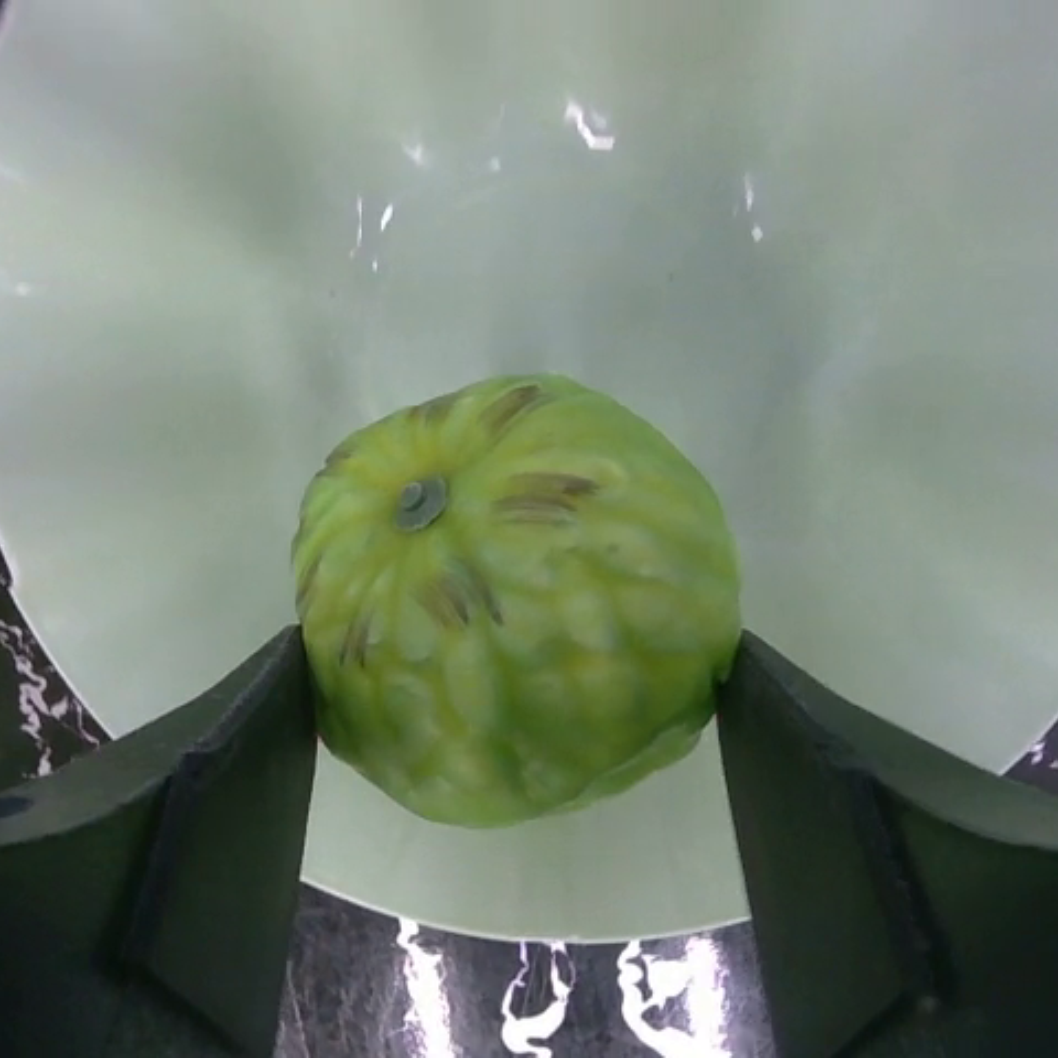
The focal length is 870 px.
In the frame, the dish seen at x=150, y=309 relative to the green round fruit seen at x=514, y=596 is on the left.
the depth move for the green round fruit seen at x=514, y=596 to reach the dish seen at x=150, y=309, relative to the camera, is farther
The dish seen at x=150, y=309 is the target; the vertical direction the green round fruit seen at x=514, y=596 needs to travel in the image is up.
